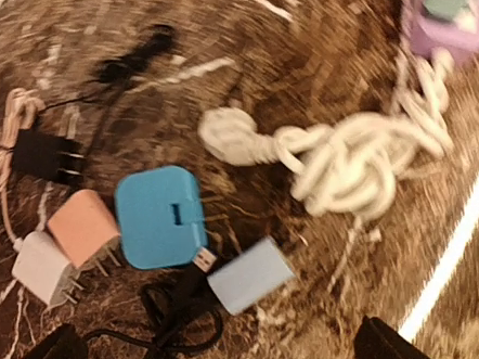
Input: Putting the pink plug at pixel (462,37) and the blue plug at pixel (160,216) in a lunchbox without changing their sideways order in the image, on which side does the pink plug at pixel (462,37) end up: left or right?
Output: right
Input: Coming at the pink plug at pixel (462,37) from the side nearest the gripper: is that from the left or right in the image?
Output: left
